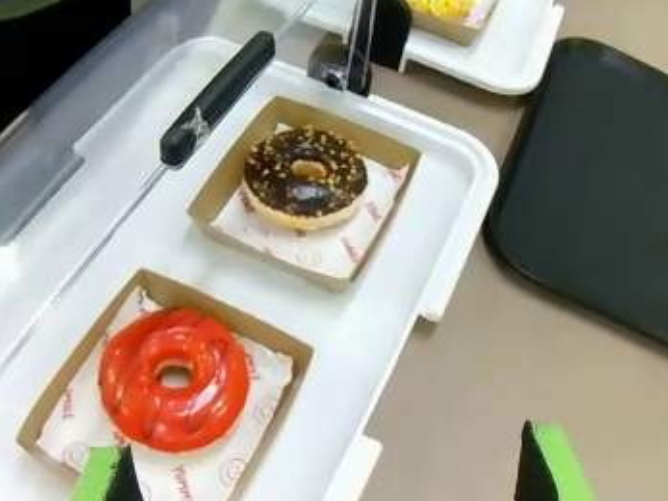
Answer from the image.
If the chocolate donut at column 307, row 178 were picked up and set down at the white display tray at column 503, row 62, which way would it have moved across the image: left or right?
Answer:
right
Is the red-glazed donut at column 156, row 415 narrow enough for gripper fingers that max out at 4 centimeters?
Answer:
no
Quick one: the chocolate donut at column 307, row 178 wider than 5 centimeters?
Answer:
yes
From the camera's view, to reach the black tray at column 628, row 210, which way must the red-glazed donut at column 156, row 415 travel horizontally?
Answer:
right
In camera depth, does carrying the red-glazed donut at column 156, row 415 to the white display tray at column 503, row 62 take it farther from the lens or closer to the lens?
Answer:
farther
